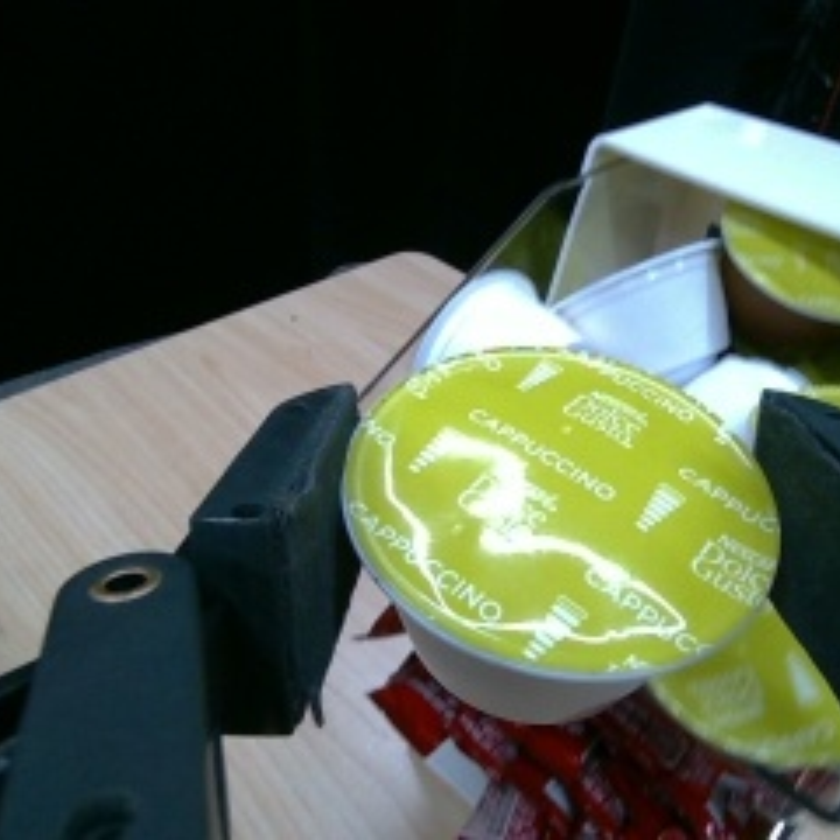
- How wide do my fingers need to spread to hold the yellow-green patterned foil lid located at x=561, y=512 in inches?
- roughly 2.0 inches
- How far back from the lens is the yellow-green patterned foil lid located at x=561, y=512 in inches?
- roughly 3.3 inches
